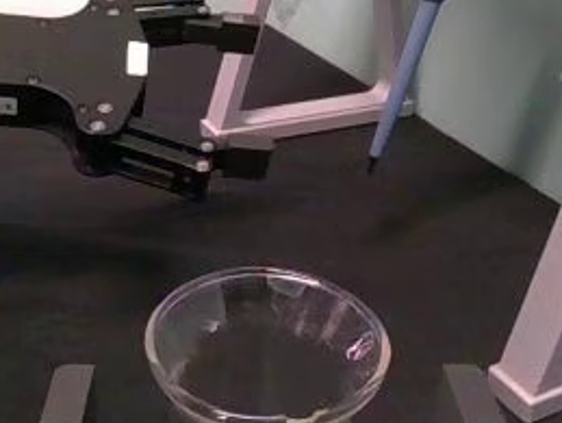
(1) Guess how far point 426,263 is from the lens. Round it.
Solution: Depth: 46 cm.
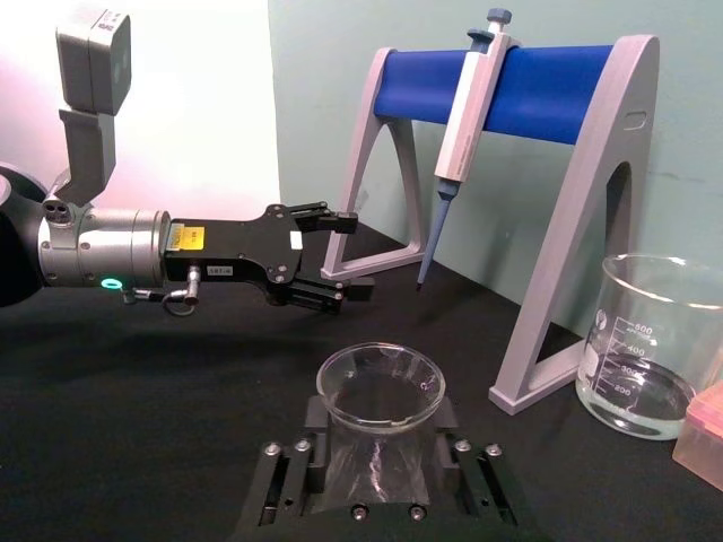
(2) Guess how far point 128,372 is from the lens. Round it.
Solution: Depth: 39 cm.
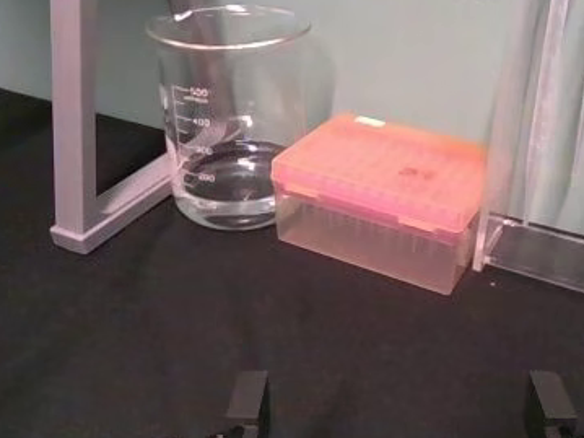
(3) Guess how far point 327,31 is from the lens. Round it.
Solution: Depth: 41 cm.
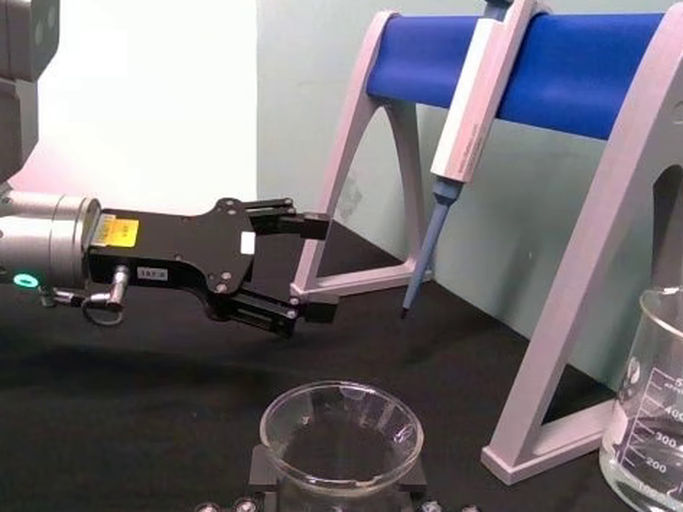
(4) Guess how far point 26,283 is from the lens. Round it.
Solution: Depth: 32 cm.
